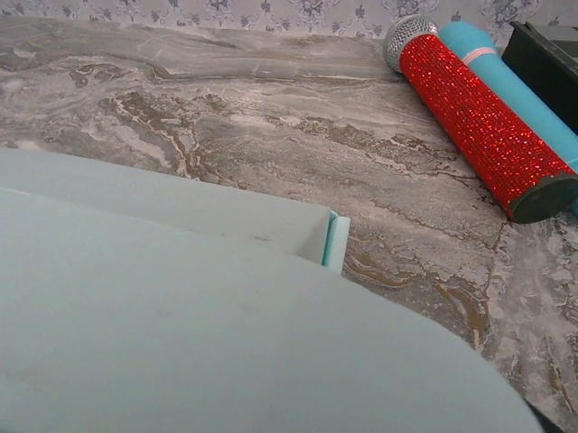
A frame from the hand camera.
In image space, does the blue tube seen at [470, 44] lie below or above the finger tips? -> above
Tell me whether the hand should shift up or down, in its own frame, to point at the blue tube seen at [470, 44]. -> up
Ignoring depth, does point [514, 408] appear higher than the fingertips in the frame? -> no
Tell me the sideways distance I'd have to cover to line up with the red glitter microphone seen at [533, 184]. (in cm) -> right by 13.0
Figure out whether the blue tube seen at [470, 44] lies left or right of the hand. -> right
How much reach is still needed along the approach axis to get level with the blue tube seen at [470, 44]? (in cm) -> 26.5
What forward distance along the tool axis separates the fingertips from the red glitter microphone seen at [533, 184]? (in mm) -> 107
